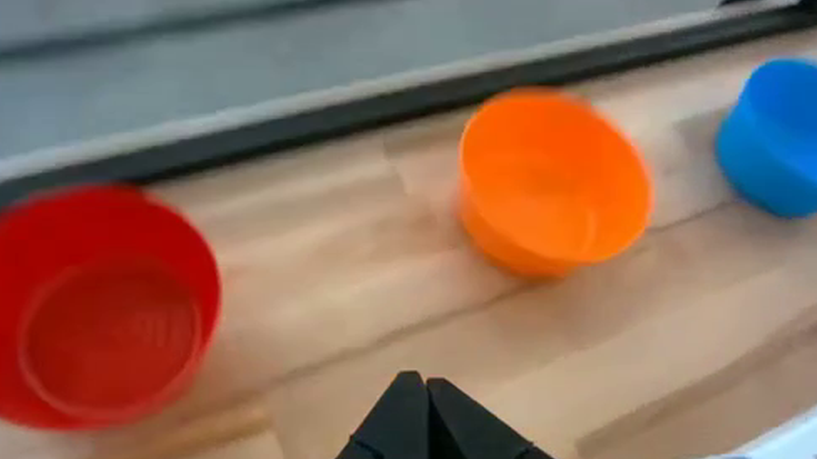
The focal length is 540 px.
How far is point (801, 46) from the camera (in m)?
0.465
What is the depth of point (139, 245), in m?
0.285
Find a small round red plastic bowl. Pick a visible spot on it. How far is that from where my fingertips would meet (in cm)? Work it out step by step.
Where the fingertips would meet: at (431, 400), depth ~ 11.0 cm
Small round red plastic bowl: at (76, 307), depth ~ 28.0 cm
Ahead = object depth - fingertip depth = 28.0 - 11.0 = 17.0 cm
Right of the fingertips ~ -16.9 cm
Down from the fingertips ~ -1.8 cm
Distance = sqrt(ahead**2 + right**2 + down**2) = sqrt(17.0**2 + (-16.9)**2 + (-1.8)**2) = 24.0 cm
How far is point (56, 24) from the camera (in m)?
1.419
